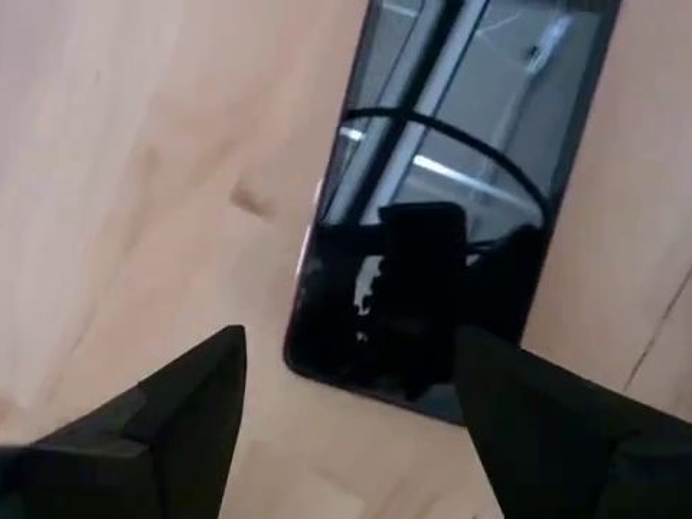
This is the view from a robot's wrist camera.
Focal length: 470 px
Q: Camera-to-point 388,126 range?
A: 156 millimetres
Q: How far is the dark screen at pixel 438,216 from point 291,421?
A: 90 millimetres
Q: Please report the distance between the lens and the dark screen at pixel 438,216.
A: 155 millimetres
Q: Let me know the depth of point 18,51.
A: 176 millimetres
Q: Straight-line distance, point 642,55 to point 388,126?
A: 81 millimetres
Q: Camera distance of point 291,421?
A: 169 millimetres
